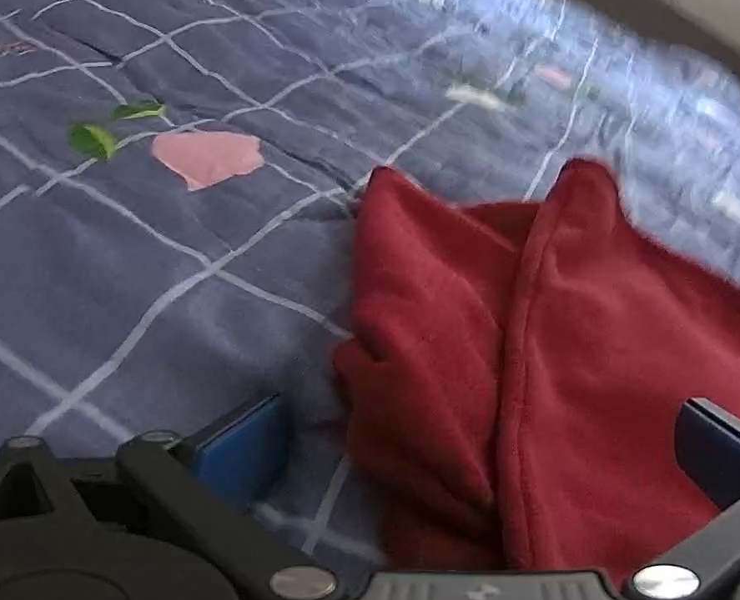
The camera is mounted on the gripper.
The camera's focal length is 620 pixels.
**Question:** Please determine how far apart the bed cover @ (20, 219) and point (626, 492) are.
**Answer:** Approx. 196 mm.

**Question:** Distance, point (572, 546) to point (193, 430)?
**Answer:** Approx. 96 mm.

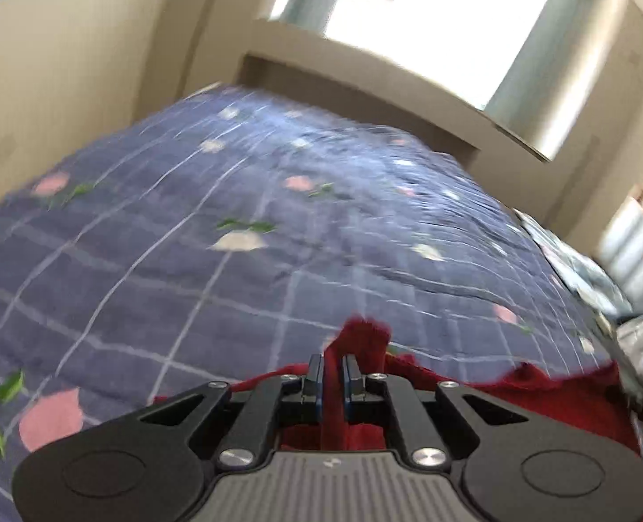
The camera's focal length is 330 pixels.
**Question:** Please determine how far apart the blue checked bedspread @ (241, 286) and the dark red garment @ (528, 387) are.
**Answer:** Approx. 285 mm.

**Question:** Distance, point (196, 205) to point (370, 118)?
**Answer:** Approx. 1562 mm.

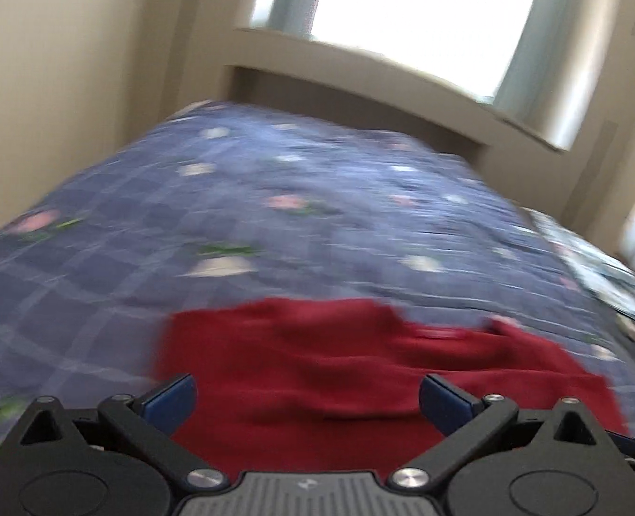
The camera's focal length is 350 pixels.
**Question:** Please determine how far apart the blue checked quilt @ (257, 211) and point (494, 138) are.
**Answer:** Approx. 1601 mm.

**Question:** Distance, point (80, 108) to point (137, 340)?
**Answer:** Approx. 1455 mm.

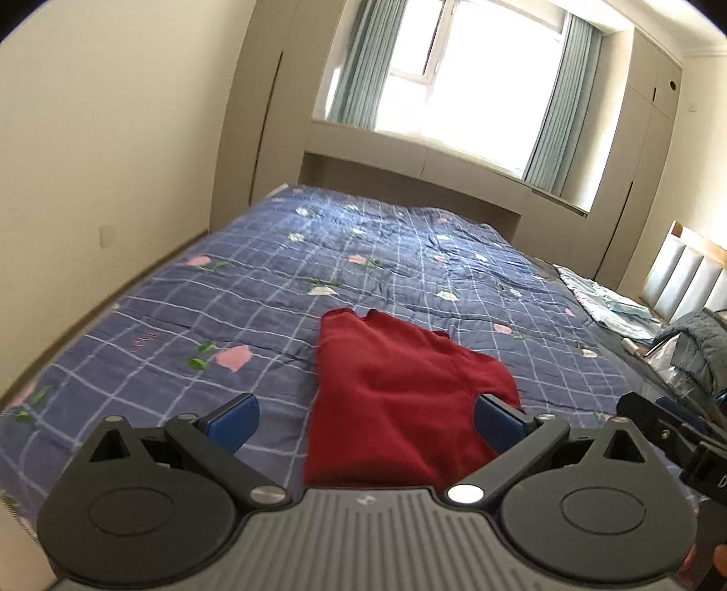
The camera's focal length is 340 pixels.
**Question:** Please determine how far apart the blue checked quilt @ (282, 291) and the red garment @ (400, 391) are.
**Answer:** Approx. 286 mm.

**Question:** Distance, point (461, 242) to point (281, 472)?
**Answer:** Approx. 1041 mm.

